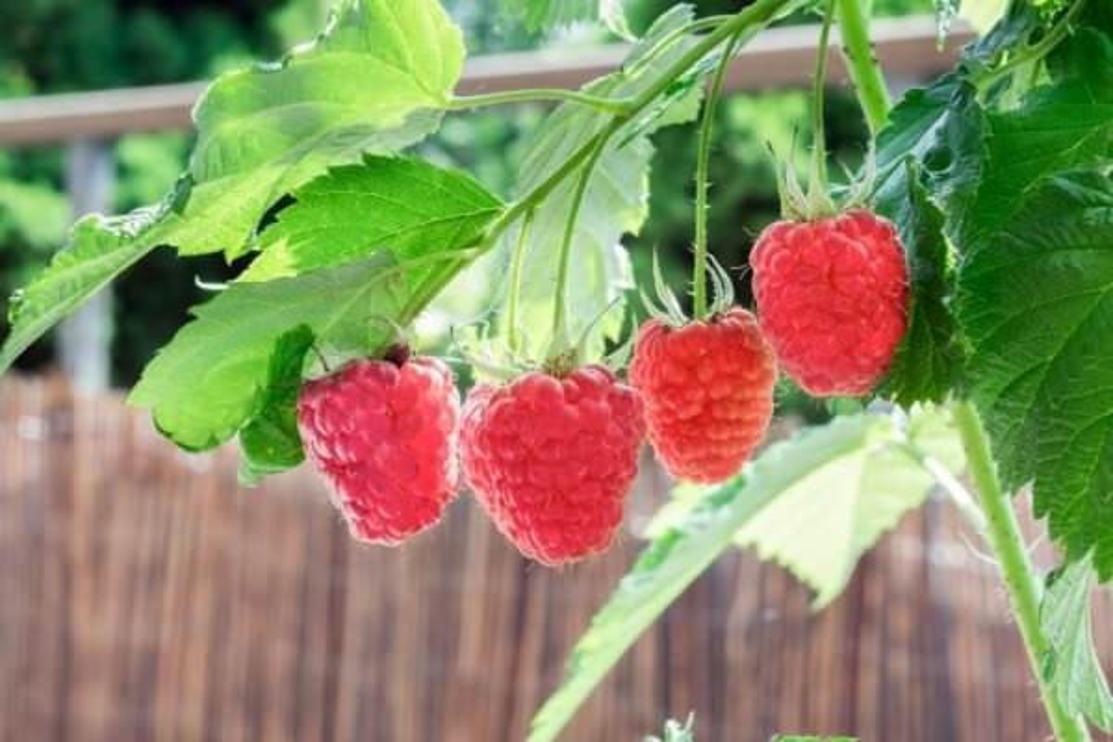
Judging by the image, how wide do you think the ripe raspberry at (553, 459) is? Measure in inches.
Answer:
0.9
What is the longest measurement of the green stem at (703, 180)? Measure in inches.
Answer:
1.3
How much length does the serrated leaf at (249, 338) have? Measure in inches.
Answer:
1.4
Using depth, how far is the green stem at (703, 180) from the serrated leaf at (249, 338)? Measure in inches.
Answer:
2.3
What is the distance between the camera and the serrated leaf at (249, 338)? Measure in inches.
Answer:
15.1
